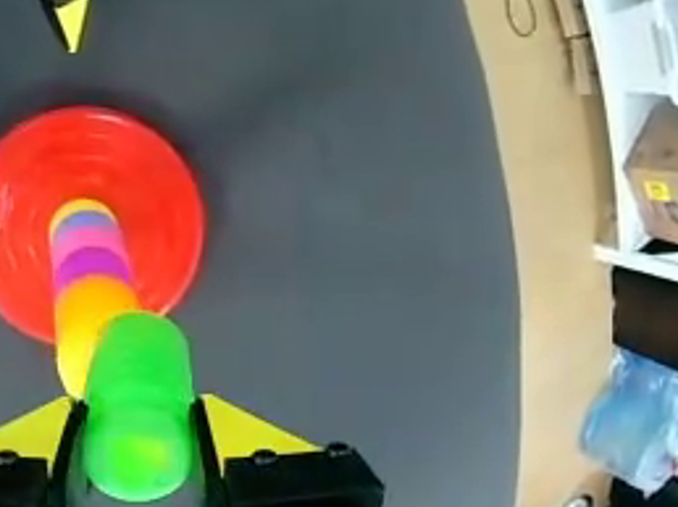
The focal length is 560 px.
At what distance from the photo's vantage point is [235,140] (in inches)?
15.61

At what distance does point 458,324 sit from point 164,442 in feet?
1.47

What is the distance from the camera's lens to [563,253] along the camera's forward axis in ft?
5.22

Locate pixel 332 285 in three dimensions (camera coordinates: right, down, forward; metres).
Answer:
(-0.005, 0.025, 0.456)

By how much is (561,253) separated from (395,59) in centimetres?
131.6

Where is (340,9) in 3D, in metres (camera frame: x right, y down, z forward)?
(0.010, -0.189, 0.411)

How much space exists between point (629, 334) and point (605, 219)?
1.497ft

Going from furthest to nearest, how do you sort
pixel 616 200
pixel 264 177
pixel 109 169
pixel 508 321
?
pixel 616 200
pixel 508 321
pixel 264 177
pixel 109 169

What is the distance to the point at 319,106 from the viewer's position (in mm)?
420

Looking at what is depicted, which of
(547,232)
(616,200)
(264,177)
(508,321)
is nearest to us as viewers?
(264,177)

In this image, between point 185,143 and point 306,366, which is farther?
point 306,366

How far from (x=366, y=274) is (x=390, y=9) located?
0.719 ft

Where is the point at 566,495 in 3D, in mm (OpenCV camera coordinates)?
(980, 948, 1960)

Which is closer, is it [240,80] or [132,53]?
[132,53]

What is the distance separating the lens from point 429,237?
48.7cm

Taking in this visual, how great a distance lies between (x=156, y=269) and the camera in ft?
1.21

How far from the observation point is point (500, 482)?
2.011ft

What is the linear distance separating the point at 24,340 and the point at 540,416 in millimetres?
1713

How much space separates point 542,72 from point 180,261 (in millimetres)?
1358

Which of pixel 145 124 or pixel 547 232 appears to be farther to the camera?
pixel 547 232

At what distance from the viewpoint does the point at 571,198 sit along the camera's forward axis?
156.2cm

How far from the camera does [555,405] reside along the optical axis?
1747 millimetres

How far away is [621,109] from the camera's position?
144.3 cm
